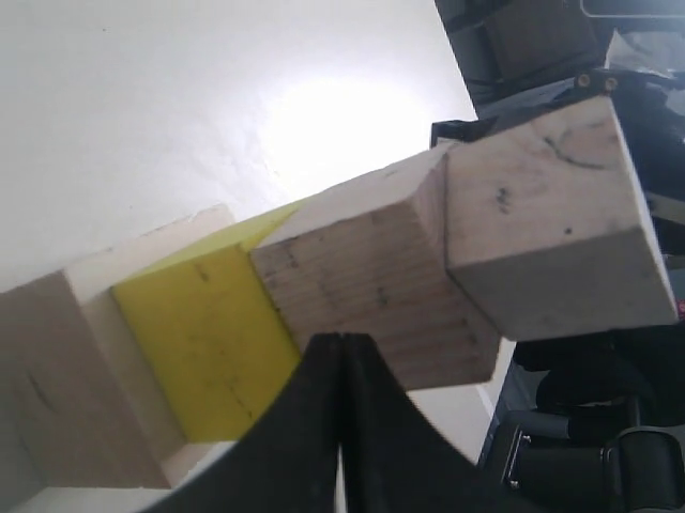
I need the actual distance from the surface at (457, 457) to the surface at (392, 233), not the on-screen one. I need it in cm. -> 6.0 centimeters
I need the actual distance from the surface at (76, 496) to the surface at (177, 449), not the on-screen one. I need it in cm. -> 8.2 centimeters
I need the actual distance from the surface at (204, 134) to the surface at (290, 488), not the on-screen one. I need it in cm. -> 30.2 centimeters
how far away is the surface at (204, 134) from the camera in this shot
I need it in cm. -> 33.8 centimeters
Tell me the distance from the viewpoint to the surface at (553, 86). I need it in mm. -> 2375 millimeters
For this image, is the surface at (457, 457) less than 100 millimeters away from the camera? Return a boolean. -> true
